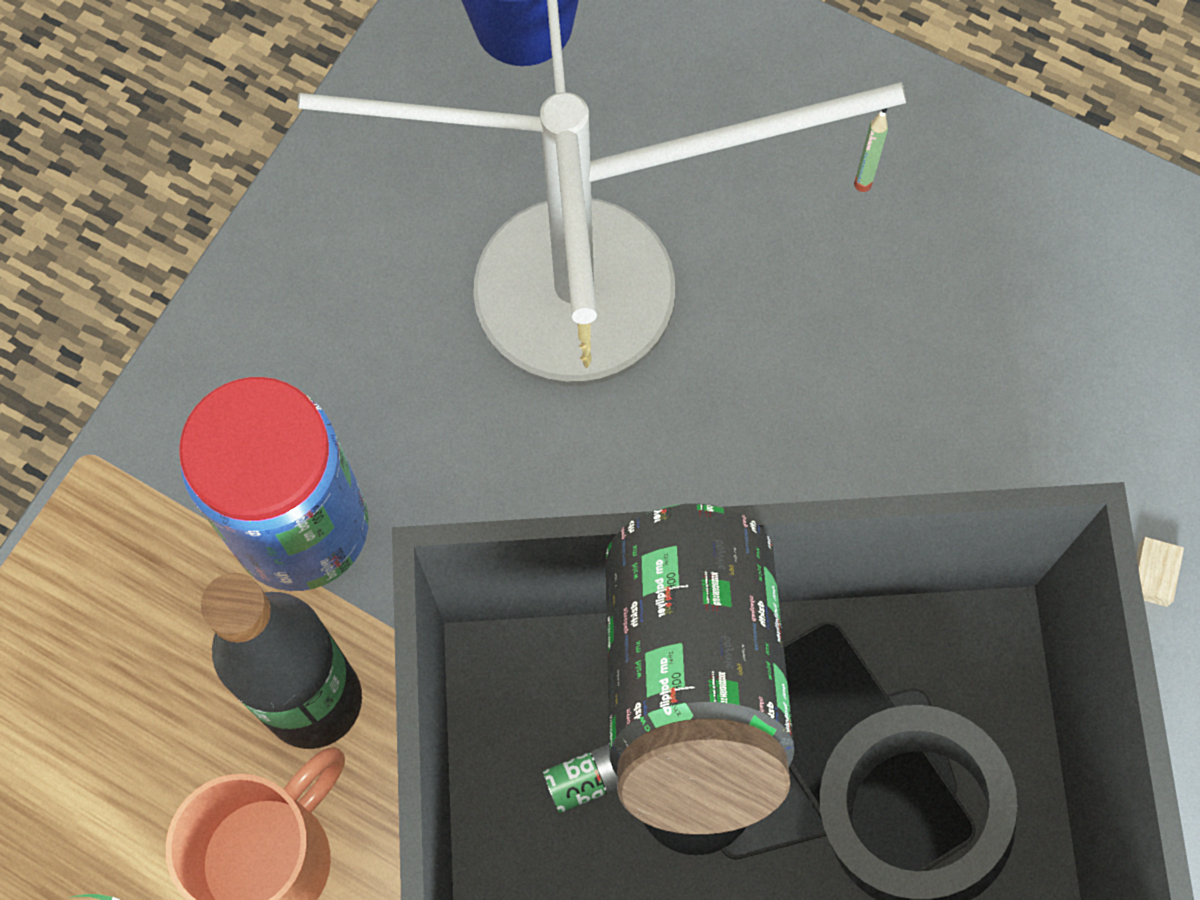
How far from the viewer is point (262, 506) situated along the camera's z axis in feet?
3.069

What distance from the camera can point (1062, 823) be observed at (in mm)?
1025

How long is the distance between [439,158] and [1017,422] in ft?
1.357

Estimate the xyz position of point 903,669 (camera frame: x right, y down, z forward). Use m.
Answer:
(0.181, 0.131, 1.056)

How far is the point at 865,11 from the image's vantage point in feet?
6.576

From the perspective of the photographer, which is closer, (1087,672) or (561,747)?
(1087,672)

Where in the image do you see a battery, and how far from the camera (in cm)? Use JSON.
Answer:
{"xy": [581, 779], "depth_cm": 101.1}

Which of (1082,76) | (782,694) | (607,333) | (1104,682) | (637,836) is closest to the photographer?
(782,694)

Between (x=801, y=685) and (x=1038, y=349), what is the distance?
0.273 meters

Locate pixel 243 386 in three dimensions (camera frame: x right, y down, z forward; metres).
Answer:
(-0.193, -0.034, 0.958)

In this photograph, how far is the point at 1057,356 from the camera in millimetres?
1124

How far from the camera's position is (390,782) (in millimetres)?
1040

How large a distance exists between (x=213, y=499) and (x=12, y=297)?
42.06 inches

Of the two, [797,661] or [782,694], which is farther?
[797,661]

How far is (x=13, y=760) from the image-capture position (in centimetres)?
104.6

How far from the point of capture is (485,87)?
119.3 cm

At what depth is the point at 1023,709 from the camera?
1.047m

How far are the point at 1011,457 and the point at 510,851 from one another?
0.391 m
